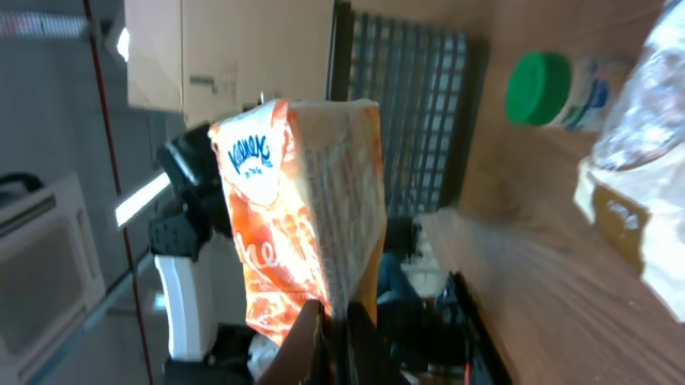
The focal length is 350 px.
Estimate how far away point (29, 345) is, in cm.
237.0
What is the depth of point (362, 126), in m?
0.103
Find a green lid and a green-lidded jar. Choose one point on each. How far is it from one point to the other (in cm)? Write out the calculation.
Green lid: pixel (538, 89), depth ≈ 28.9 cm
Green-lidded jar: pixel (564, 90), depth ≈ 28.2 cm
Difference in the image plane ≈ 1.7 cm
Depth difference = 28.9 − 28.2 = 0.7 cm
Total distance = √(difference in the image plane² + depth difference²) = √(1.7² + 0.7²) = 1.8 cm
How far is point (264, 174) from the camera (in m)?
0.095
